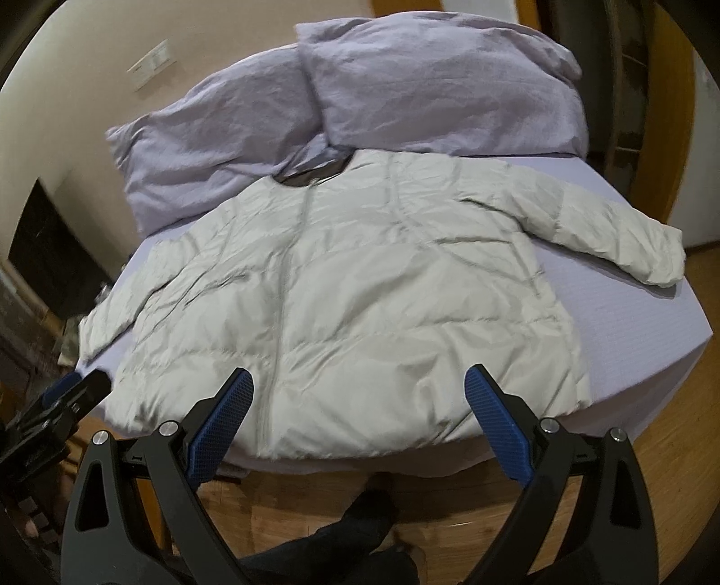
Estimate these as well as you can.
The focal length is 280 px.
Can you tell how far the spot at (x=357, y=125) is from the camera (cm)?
42.6
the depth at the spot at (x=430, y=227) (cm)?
27.2
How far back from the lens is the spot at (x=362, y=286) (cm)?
23.7
